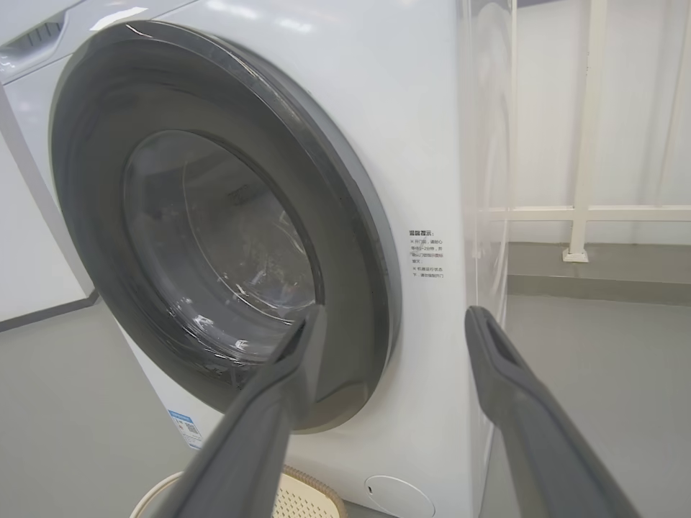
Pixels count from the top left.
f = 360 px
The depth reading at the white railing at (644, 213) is 85 centimetres.
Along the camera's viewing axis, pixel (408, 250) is 31 centimetres out.
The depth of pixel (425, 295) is 32 centimetres.
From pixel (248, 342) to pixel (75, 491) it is 56 centimetres.
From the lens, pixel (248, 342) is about 52 centimetres away.
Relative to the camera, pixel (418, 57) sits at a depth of 24 centimetres.
